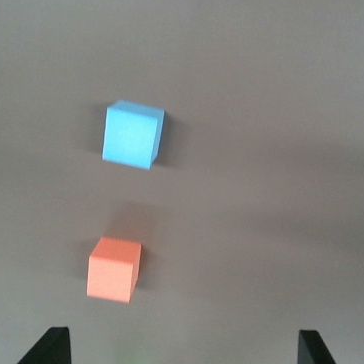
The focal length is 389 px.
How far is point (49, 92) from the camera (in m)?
0.495
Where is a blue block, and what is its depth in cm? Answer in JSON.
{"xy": [133, 135], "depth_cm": 45.6}
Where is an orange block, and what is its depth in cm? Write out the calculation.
Position in the image: (115, 269)
Edge pixels: (108, 299), (118, 240)
Apparent size = √((118 - 108)² + (299 - 240)²) = 60 px
Real size ≈ 8.5 cm
Distance from the camera = focal length · real size / apparent size = 389 · 8.5 / 60 = 55.1 cm
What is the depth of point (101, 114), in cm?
50.5
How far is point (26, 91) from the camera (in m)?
0.495
